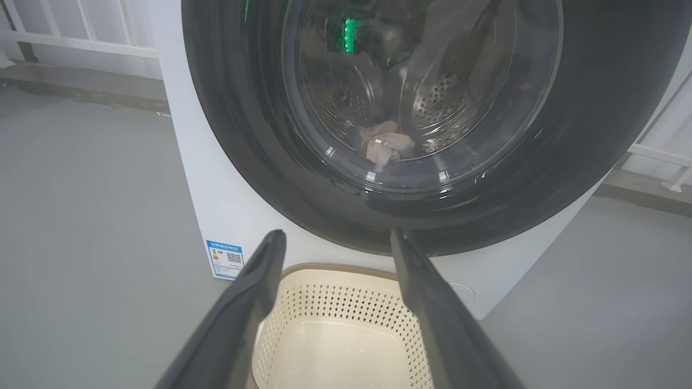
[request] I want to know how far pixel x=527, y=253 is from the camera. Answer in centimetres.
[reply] Roughly 42.4cm from the viewpoint.
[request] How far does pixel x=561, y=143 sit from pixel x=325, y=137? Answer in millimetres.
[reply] Roughly 274mm.
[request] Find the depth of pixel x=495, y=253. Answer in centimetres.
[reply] About 42.7cm.
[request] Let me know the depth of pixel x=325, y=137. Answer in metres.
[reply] I'd say 0.358m.
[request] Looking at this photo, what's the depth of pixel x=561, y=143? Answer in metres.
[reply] Close to 0.281m.
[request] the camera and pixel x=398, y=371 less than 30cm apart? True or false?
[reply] false
